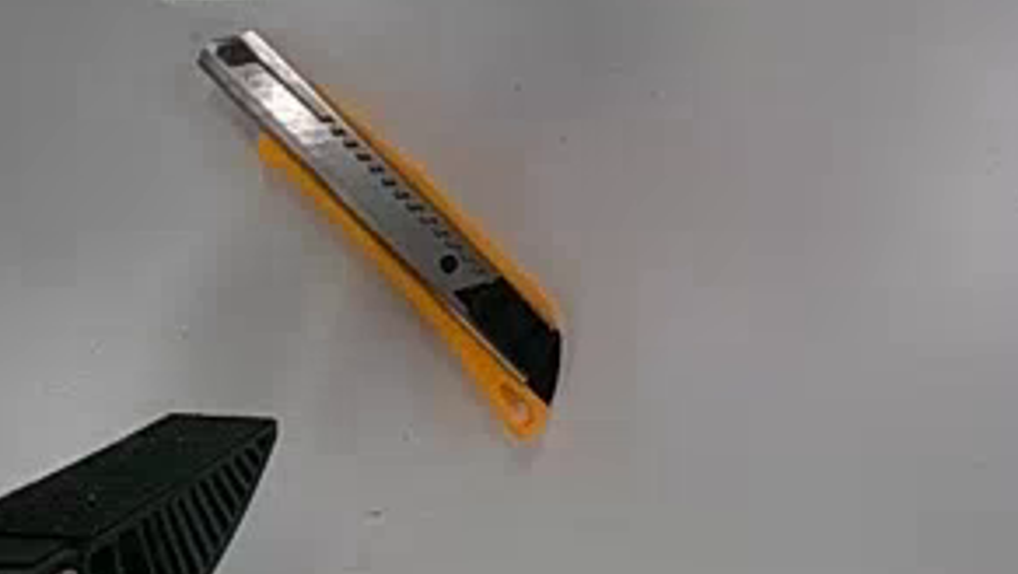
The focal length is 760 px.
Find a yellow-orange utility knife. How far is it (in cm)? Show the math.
Pixel: (491, 313)
Edges: (234, 37), (554, 394)
Size in the image = √((554 - 234)² + (394 - 37)²) = 479 px
Physical size ≈ 14.8 cm
Distance from the camera = focal length × physical size / size in the image = 760 × 14.8 / 479 = 23.5 cm
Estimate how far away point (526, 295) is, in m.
0.23
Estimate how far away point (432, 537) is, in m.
0.23
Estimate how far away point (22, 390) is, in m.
0.22
